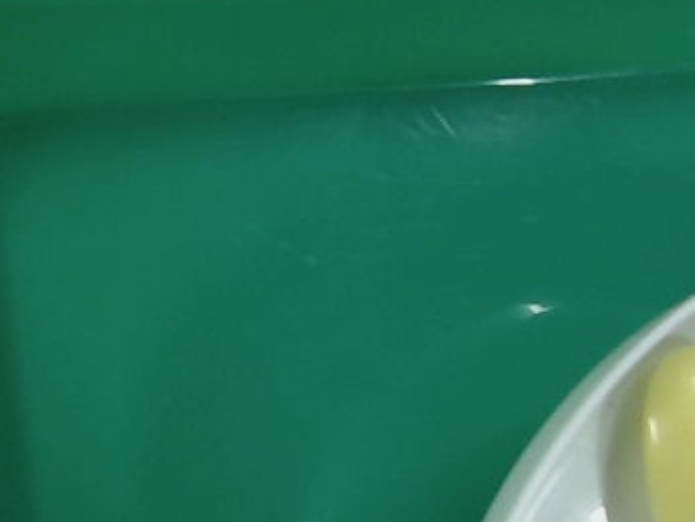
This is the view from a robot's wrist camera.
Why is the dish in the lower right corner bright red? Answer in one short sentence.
The dish in the lower right corner is white, not red.
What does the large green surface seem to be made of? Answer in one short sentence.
It seems to be made of smooth, slightly shiny plastic.
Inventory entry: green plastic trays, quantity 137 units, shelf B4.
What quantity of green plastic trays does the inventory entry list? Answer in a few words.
137 units
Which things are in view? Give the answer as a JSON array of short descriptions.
["green tray or bin", "white dish", "smooth yellow object"]
Can you tell how far the surface at column 641, row 9 is from the camera?
Somewhere near 0.190 m.
Where along the depth axis is the tray floor near column 118, row 320, counting from the camera?
It's roughly 0.177 m from the lens.
How far are the surface at column 112, row 371 and the tray floor near column 118, row 320 from each other?
About 0.010 m apart.
